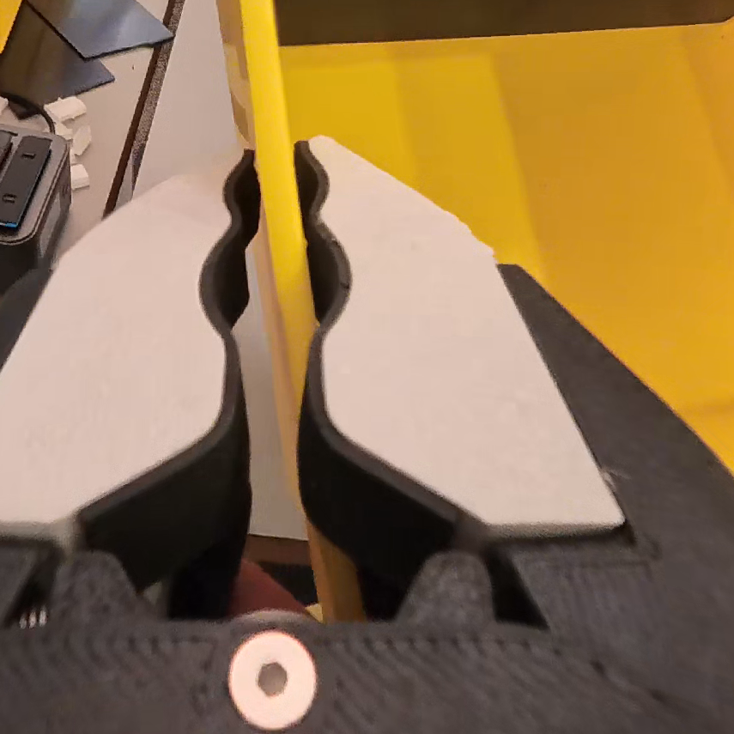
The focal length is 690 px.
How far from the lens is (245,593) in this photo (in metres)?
0.32

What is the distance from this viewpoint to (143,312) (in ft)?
0.28

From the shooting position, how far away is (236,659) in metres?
0.06

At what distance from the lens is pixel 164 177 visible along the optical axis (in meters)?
0.38

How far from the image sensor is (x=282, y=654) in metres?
0.06

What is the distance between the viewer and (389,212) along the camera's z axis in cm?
10.3

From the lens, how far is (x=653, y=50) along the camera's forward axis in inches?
9.02
